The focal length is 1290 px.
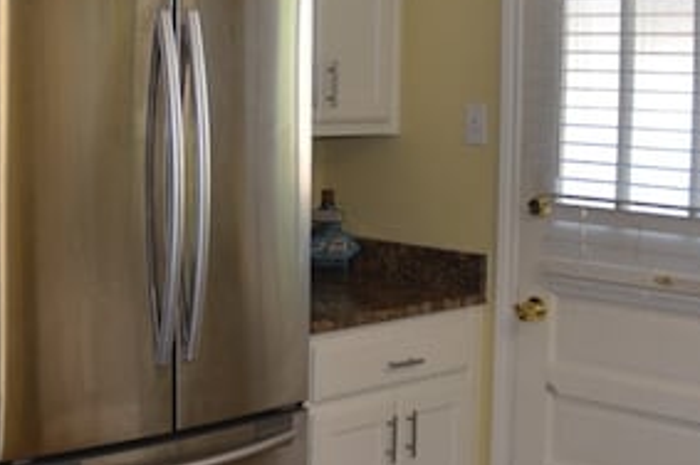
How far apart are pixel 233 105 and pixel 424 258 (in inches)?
45.0

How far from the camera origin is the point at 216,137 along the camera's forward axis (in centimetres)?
273

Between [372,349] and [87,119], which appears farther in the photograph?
[372,349]

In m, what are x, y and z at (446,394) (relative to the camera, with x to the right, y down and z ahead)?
(0.26, 0.43, 3.50)

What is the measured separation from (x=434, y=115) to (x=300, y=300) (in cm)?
96

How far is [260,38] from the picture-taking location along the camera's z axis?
2.80 metres

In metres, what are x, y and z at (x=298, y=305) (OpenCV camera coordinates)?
(-0.12, 0.17, 2.95)

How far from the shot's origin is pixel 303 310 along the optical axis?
297 centimetres

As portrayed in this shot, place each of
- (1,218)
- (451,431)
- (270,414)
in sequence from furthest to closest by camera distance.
(451,431) → (270,414) → (1,218)

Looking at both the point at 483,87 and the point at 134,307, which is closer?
the point at 134,307

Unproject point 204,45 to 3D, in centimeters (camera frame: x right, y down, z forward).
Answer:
(-31, -39, 267)

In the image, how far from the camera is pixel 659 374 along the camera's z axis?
3.30 meters

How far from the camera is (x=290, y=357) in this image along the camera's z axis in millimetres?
2961

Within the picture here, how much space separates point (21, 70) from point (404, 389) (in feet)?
4.66

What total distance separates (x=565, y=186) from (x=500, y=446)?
76 centimetres

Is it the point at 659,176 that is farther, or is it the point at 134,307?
the point at 659,176

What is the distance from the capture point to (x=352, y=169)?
154 inches

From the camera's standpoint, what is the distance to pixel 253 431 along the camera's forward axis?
9.59 feet

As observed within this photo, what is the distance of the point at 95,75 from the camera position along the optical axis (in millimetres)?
2507

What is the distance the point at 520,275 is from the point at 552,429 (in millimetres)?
420

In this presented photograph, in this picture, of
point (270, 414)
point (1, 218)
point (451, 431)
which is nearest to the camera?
point (1, 218)

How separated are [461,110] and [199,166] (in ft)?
3.86

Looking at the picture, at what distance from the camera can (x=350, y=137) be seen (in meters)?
3.85
